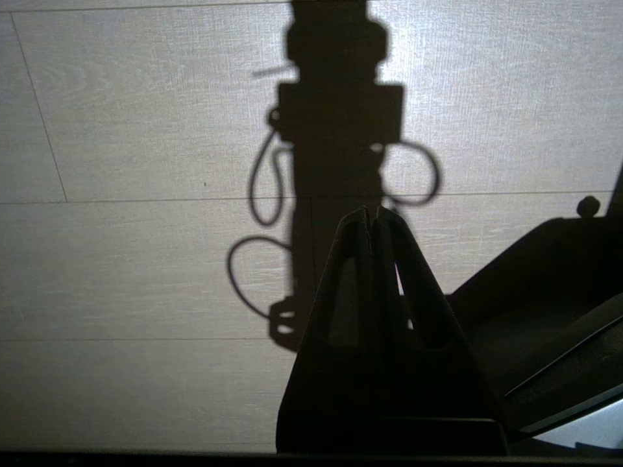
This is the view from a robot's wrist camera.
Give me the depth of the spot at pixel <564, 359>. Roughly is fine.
13 inches
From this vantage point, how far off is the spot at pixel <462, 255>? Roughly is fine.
20 inches
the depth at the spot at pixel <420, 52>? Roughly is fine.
16 inches
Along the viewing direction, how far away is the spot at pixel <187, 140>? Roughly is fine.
18 inches
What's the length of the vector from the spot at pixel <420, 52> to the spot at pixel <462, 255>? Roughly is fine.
9 inches
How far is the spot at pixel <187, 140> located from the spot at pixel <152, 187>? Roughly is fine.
3 inches
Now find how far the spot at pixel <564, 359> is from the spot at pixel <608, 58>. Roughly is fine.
12 inches
